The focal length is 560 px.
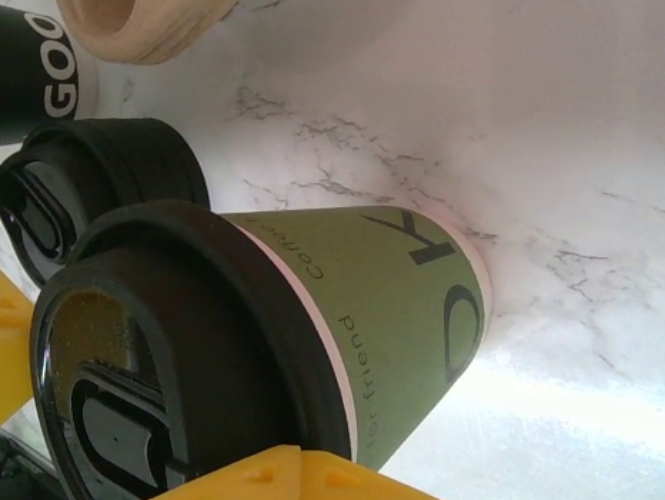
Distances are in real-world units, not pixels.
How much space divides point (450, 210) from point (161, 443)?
0.125 metres

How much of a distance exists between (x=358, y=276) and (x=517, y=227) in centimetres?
7.8

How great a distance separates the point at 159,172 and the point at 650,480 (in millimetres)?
211

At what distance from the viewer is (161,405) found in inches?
3.73

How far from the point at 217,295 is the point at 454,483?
5.96 inches

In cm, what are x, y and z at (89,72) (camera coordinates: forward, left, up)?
(29.4, 13.1, 9.5)

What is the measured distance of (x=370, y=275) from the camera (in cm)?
12.4

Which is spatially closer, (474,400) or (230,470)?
(230,470)

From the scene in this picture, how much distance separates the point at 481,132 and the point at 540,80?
0.022 metres

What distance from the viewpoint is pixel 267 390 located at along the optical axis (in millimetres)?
93

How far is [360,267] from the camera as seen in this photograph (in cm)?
12.3

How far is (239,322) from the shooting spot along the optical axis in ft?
0.314

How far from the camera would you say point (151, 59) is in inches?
7.68

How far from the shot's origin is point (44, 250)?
0.245 meters

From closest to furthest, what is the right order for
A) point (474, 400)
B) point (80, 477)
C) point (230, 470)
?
point (230, 470) < point (80, 477) < point (474, 400)

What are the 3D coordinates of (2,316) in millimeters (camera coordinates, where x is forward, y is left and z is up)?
(139, 85, -17)

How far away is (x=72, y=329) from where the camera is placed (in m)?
0.112

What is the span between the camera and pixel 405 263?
0.140 m

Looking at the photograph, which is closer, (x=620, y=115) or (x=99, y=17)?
(x=620, y=115)

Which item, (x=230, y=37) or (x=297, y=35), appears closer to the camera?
(x=297, y=35)

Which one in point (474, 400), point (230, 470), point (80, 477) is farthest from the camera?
point (474, 400)

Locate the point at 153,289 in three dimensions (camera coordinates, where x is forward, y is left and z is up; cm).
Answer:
(9.4, 3.1, -0.7)

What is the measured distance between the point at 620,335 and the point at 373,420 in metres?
0.094
